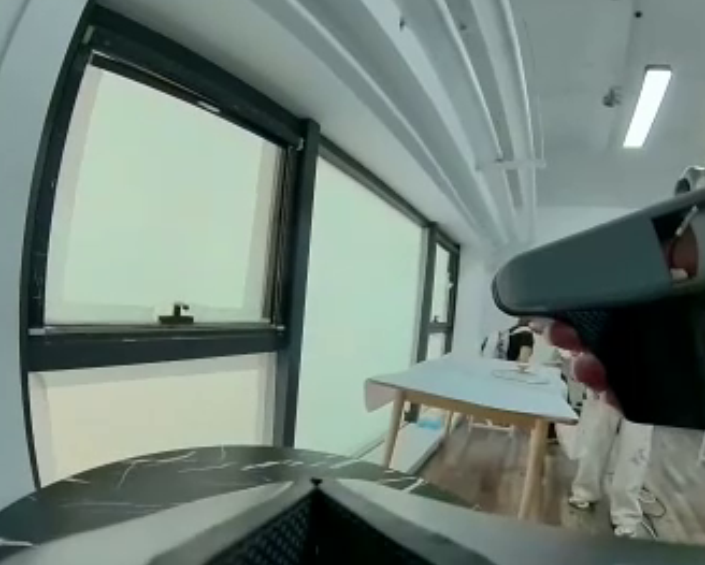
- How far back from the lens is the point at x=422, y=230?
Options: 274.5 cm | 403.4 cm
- 274.5 cm
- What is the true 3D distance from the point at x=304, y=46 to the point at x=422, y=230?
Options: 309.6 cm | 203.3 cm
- 203.3 cm
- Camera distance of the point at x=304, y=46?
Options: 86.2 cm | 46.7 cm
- 86.2 cm
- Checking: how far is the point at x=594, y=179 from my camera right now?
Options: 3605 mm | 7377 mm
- 3605 mm
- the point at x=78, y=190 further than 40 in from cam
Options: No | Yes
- No
